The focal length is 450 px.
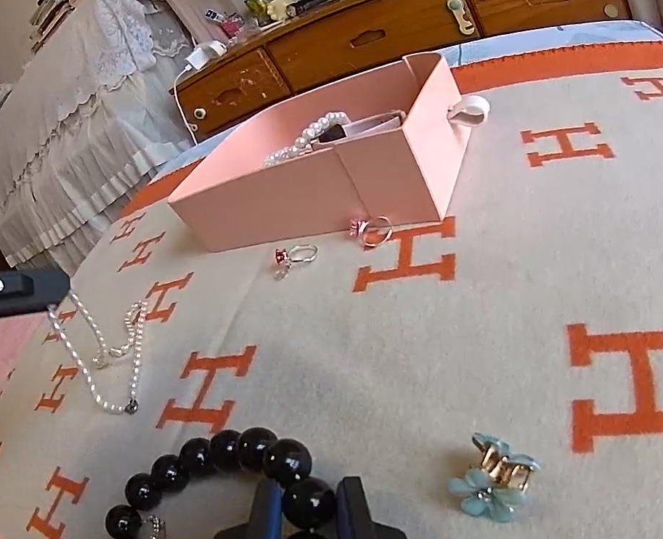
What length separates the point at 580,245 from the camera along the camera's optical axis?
153 millimetres

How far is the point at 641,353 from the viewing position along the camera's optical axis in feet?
0.360

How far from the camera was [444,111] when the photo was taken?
0.729 ft

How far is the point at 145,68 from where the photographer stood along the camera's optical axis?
4.042ft

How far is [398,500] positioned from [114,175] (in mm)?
1480

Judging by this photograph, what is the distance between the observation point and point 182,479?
5.78 inches

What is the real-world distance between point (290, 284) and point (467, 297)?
0.302ft

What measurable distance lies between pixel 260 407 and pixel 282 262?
0.086 meters

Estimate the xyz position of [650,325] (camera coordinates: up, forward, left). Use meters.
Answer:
(-0.011, 0.115, -0.101)

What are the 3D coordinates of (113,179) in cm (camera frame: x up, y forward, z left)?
(33.4, 135.0, 71.2)

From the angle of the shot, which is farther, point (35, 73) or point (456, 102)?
point (35, 73)

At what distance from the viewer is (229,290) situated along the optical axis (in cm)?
24.5

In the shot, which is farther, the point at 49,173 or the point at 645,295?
the point at 49,173

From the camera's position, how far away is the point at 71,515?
0.548ft

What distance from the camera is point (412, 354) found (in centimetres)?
15.1

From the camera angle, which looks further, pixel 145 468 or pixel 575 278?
pixel 145 468

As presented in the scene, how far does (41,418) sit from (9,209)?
2057 millimetres
